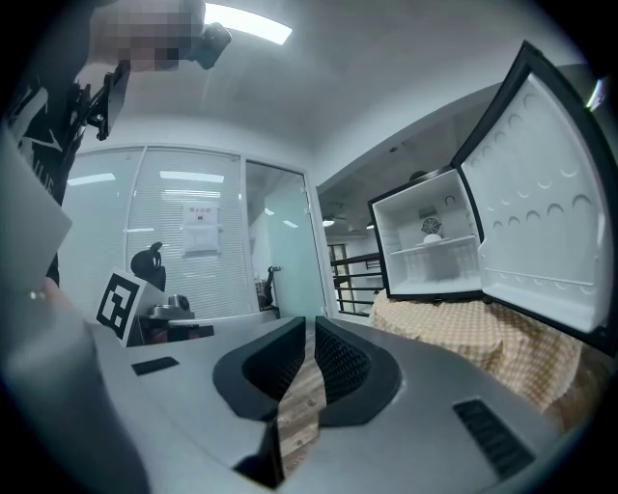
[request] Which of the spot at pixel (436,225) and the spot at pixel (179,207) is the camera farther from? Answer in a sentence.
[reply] Between the spot at pixel (436,225) and the spot at pixel (179,207), the more distant from the lens is the spot at pixel (179,207).
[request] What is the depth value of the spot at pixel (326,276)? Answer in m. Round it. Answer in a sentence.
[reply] In this image, the depth of the spot at pixel (326,276) is roughly 1.9 meters.
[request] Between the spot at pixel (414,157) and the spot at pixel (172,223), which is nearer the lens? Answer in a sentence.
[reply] Of the two, the spot at pixel (172,223) and the spot at pixel (414,157), the one nearest the camera is the spot at pixel (172,223).
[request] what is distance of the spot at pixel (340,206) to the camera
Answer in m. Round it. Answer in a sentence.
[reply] The distance between the lens and the spot at pixel (340,206) is 3.9 meters.
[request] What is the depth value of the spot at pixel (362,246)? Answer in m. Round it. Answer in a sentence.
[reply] The spot at pixel (362,246) has a depth from the camera of 4.2 meters.
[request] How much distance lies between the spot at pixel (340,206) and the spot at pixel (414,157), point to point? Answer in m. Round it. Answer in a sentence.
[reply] Going straight from the spot at pixel (340,206) to the spot at pixel (414,157) covers 2.1 meters.
